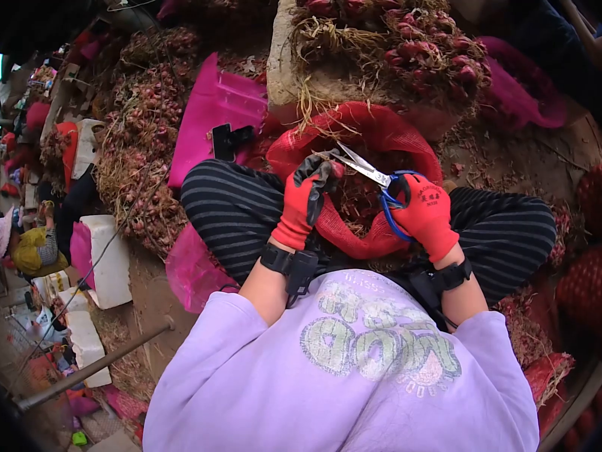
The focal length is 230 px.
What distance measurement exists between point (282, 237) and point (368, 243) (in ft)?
0.717

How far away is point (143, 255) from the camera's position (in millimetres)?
1036

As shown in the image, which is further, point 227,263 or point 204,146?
point 204,146

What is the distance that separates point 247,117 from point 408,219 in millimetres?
699

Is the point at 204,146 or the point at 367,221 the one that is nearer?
the point at 367,221

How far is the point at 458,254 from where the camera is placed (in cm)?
28.9

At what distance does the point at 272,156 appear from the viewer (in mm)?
448

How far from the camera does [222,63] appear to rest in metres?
0.815

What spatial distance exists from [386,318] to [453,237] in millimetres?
158

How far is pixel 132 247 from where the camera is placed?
1082 mm

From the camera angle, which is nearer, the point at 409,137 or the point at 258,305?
the point at 258,305

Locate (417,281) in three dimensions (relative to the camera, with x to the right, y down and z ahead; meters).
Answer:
(0.187, 0.090, 0.330)

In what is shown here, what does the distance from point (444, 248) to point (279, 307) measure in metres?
0.272

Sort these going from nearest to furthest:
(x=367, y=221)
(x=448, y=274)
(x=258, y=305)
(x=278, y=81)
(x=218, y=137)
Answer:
(x=448, y=274)
(x=258, y=305)
(x=278, y=81)
(x=367, y=221)
(x=218, y=137)

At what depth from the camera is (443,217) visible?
0.301 meters

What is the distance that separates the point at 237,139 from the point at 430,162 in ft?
2.121

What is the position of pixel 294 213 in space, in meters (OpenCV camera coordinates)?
(-0.010, -0.018, 0.353)

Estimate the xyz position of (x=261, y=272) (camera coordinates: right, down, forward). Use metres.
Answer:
(-0.063, 0.074, 0.361)

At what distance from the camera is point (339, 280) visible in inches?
13.10

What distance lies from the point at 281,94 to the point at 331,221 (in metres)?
0.310

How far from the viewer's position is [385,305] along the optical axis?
0.992ft

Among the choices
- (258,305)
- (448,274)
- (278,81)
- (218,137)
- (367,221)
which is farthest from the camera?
(218,137)

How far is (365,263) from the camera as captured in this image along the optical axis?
744mm
